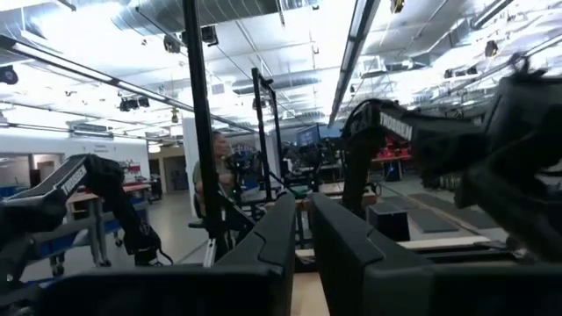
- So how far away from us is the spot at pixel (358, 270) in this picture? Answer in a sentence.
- From the viewpoint of this photo, the spot at pixel (358, 270) is 62 millimetres away.
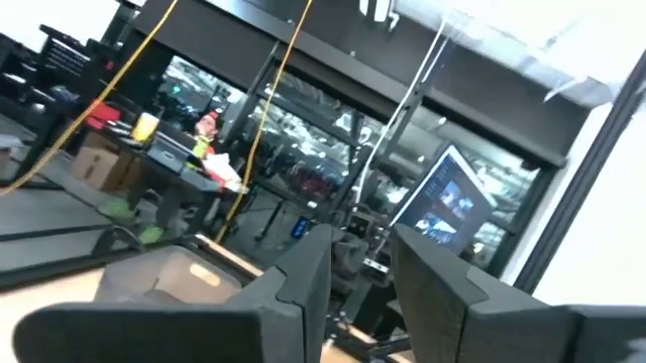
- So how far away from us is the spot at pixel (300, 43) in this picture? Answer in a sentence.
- From the viewpoint of this photo, the spot at pixel (300, 43) is 3047 millimetres away.
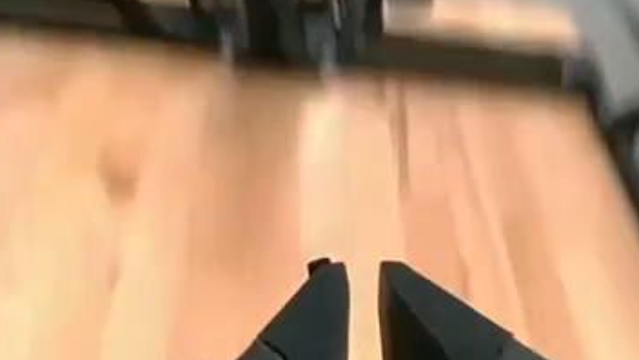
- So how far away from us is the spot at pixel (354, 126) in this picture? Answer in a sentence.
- From the viewpoint of this photo, the spot at pixel (354, 126) is 614 millimetres away.
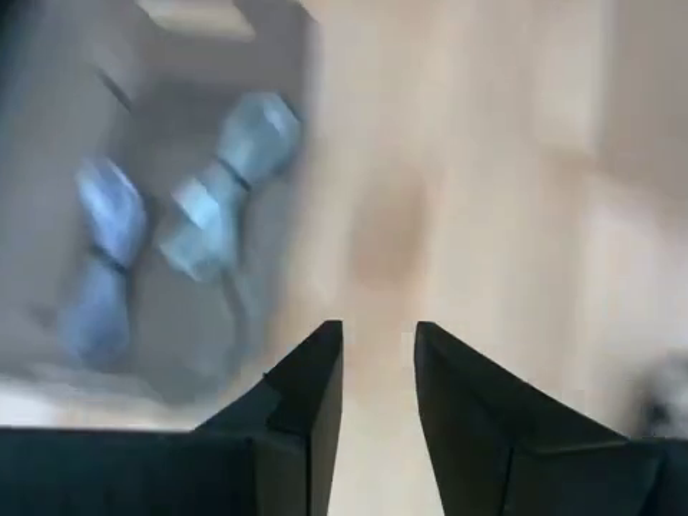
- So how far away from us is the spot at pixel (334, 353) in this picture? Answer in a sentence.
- From the viewpoint of this photo, the spot at pixel (334, 353) is 86 millimetres away.
